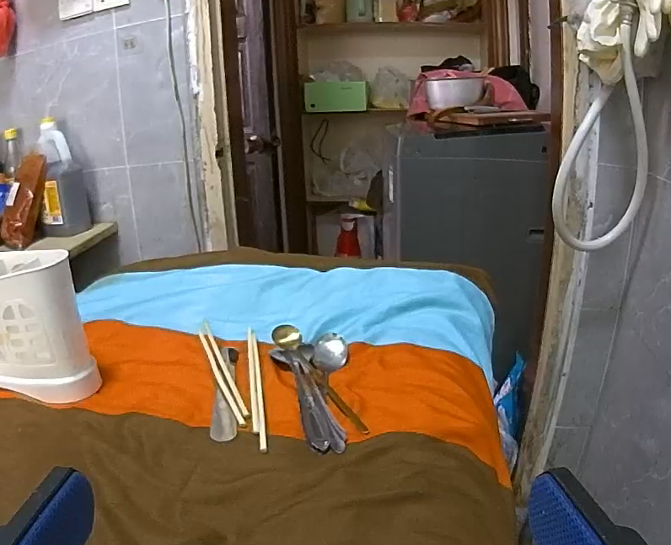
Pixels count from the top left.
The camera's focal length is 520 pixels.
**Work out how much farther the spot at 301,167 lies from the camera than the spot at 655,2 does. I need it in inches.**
The additional distance from the camera to the spot at 301,167, beyond the spot at 655,2, is 64.7 inches.

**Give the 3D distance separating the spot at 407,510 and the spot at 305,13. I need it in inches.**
The segment joining the spot at 407,510 and the spot at 305,13 has a length of 84.3 inches.

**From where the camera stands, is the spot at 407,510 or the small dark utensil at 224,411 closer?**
Depth-wise, of the spot at 407,510 and the small dark utensil at 224,411, the nearer is the spot at 407,510.

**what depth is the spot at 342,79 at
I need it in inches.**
The distance from the camera to the spot at 342,79 is 81.1 inches.

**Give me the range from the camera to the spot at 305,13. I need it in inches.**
The spot at 305,13 lies at roughly 79.5 inches from the camera.

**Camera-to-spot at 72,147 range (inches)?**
Relative to the camera, the spot at 72,147 sits at a depth of 39.5 inches.

